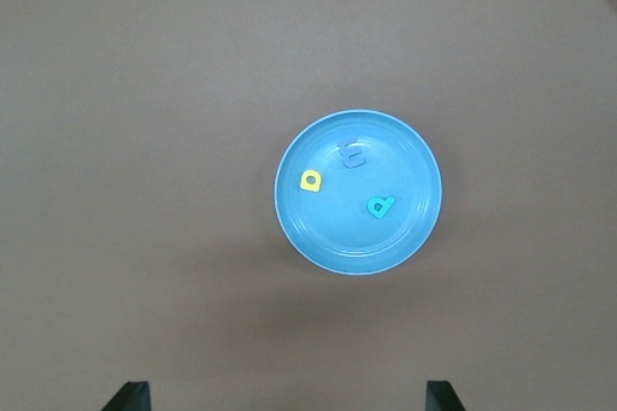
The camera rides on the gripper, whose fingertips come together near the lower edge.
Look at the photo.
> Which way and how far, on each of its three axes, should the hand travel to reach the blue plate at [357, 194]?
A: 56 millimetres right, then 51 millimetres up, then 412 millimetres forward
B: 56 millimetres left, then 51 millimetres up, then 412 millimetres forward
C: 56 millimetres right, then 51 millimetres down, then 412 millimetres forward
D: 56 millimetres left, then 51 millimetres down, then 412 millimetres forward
A
